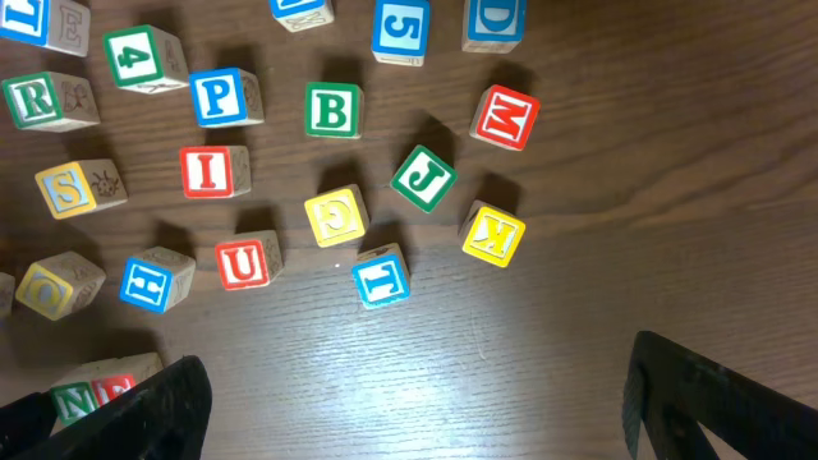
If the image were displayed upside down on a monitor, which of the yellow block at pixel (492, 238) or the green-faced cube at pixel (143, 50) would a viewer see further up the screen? the yellow block
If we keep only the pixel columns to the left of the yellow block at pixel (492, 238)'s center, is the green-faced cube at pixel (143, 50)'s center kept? yes
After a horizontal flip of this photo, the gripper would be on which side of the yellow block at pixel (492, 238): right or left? right
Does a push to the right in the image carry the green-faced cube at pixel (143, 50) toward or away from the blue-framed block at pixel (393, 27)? toward
